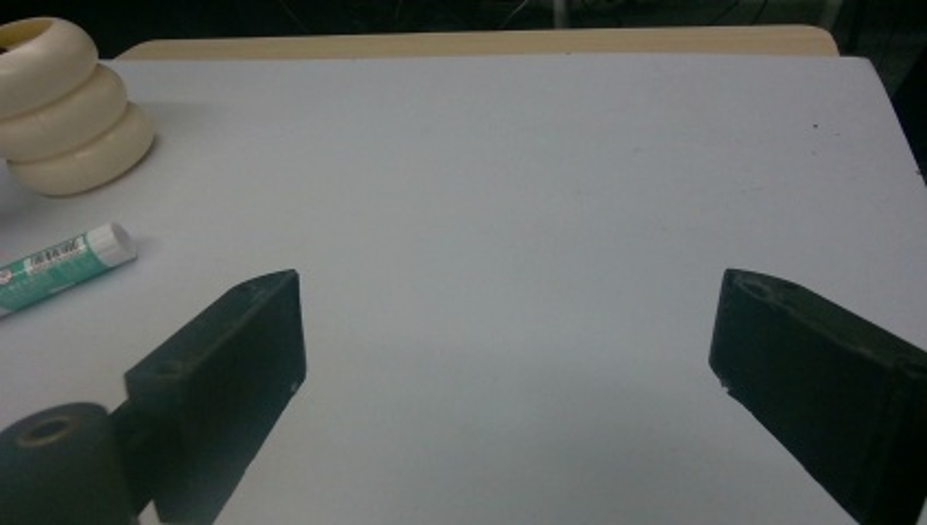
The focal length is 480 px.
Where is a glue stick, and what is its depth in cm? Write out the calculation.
Location: (81, 257)
Edge pixels: (52, 245), (69, 286)
Size in the image = √((69 - 52)² + (286 - 245)²) = 44 px
Physical size ≈ 2.5 cm
Depth = focal length × physical size / size in the image = 480 × 2.5 / 44 = 27.3 cm
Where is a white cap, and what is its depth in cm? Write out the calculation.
Location: (110, 243)
Edge pixels: (104, 227), (119, 263)
Size in the image = √((119 - 104)² + (263 - 227)²) = 39 px
Physical size ≈ 2.3 cm
Depth = focal length × physical size / size in the image = 480 × 2.3 / 39 = 28.3 cm
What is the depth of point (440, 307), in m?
0.236
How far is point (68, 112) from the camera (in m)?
0.331
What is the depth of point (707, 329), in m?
0.205
